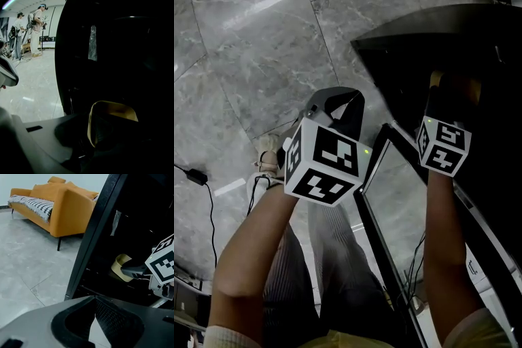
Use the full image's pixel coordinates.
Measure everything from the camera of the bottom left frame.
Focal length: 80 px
Looking at this photo, what's the depth of the orange sofa at [59, 200]?
[A] 41.5 cm
[B] 21.6 cm
[C] 153.2 cm
[D] 79.8 cm
A
From the camera's point of view, is the spot at pixel [151, 257] or the container at [121, 268] farther away?
[A] the spot at pixel [151, 257]
[B] the container at [121, 268]
B
Okay, how far behind the spot at pixel [78, 277] does the spot at pixel [44, 245] sit?
[A] 23.9 cm
[B] 12.1 cm
[C] 47.2 cm
[D] 6.1 cm
C
What distance is the spot at pixel [51, 216] from the camera at?
[A] 31.5 cm
[B] 77.6 cm
[C] 49.5 cm
[D] 121.8 cm
C
the spot at pixel [64, 248] vs the spot at pixel [125, 264], which is further away
[A] the spot at pixel [125, 264]
[B] the spot at pixel [64, 248]
B
